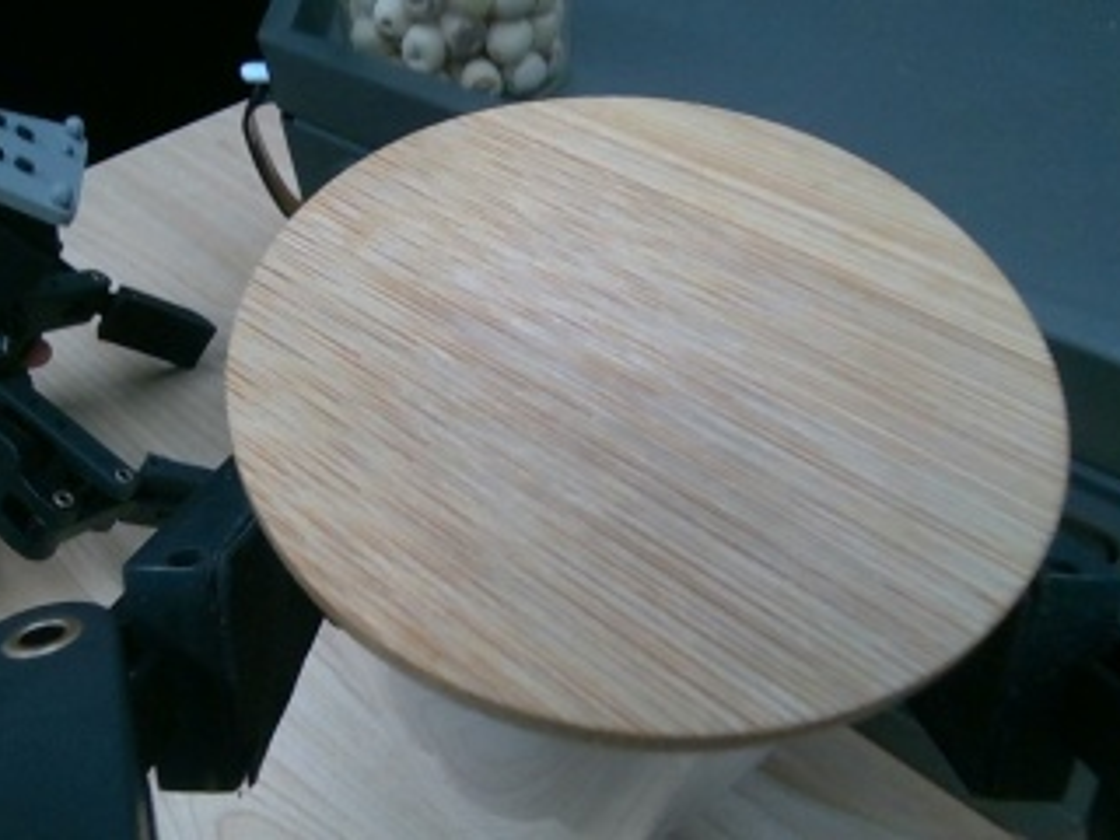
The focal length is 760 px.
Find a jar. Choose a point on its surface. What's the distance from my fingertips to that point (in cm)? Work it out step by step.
Where the fingertips would meet: pixel (573, 464), depth ≈ 11.2 cm
Jar: pixel (491, 43), depth ≈ 19.5 cm
Ahead = object depth - fingertip depth = 19.5 - 11.2 = 8.3 cm
Right of the fingertips ≈ -1.4 cm
Down from the fingertips ≈ -10.3 cm
Straight-line distance = √(ahead² + right² + down²) = √(8.3² + (-1.4)² + (-10.3)²) = 13.3 cm
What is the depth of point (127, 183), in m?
0.431
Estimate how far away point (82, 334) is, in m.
0.339
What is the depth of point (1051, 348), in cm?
11.0
